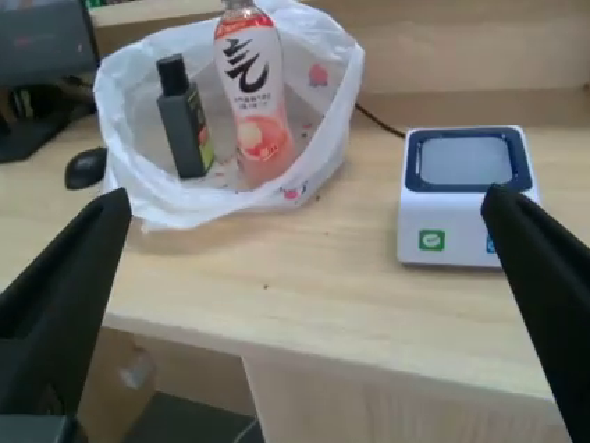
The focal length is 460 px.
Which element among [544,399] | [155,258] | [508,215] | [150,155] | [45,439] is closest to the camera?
[45,439]

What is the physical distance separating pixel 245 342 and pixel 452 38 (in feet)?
1.72

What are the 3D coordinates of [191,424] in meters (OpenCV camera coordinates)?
(-0.306, 0.596, 1.323)

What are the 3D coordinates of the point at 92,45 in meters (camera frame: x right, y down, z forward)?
(-0.311, -0.270, 0.681)

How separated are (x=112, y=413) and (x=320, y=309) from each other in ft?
3.77

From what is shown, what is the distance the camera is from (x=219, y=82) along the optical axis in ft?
2.00

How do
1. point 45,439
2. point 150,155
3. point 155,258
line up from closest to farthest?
point 45,439 < point 155,258 < point 150,155

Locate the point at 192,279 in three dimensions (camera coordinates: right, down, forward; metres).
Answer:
(-0.089, 0.050, 0.392)

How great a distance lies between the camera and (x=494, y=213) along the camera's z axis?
0.13 m

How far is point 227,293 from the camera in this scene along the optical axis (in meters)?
0.37

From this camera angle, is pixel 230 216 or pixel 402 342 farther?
pixel 230 216

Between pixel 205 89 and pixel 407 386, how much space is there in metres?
0.47

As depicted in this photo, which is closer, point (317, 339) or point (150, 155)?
point (317, 339)

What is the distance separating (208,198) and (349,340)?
221mm

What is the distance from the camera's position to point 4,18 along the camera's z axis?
0.67m

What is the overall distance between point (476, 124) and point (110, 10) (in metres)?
0.55

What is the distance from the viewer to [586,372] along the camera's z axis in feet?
0.28

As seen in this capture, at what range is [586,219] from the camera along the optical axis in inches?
15.21

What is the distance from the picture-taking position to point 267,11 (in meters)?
0.52

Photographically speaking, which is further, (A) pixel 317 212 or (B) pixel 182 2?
(B) pixel 182 2

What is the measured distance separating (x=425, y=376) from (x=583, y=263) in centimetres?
21.0

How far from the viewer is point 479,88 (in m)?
0.66

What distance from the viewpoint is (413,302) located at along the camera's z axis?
33.6 cm
